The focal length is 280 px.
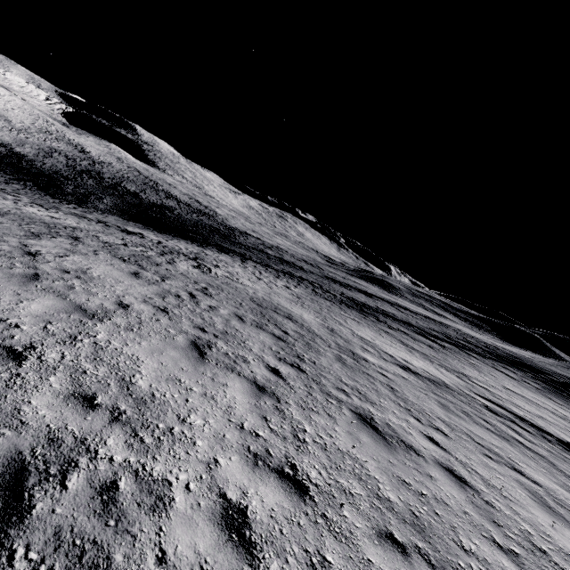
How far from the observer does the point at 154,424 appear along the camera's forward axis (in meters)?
3.67

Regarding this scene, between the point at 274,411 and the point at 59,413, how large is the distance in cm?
318

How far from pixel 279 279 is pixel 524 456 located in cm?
2517

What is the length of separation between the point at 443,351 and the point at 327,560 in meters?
24.7

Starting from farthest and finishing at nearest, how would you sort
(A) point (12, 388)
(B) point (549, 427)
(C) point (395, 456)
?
1. (B) point (549, 427)
2. (C) point (395, 456)
3. (A) point (12, 388)

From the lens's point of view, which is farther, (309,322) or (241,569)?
(309,322)

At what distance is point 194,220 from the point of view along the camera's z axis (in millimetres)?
72125

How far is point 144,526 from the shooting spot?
8.14ft

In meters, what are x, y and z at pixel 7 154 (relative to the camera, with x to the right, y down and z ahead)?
(-58.77, -27.64, 60.38)

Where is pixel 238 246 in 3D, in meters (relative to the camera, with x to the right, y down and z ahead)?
(-9.12, -7.56, 55.59)

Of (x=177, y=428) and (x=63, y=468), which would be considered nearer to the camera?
(x=63, y=468)

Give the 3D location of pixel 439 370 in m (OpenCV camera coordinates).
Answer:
(9.16, 5.09, 16.89)

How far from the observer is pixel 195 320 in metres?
8.27

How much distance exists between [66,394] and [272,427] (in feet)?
9.56

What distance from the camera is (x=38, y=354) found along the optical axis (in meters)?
4.07

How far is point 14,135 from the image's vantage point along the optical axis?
69625mm

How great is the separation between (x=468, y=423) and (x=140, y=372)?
10350mm

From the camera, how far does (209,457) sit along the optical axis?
3523mm

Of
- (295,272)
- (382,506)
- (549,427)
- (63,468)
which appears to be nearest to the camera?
(63,468)

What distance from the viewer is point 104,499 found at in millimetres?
2562

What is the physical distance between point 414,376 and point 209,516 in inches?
489

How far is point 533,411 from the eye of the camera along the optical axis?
1602 cm
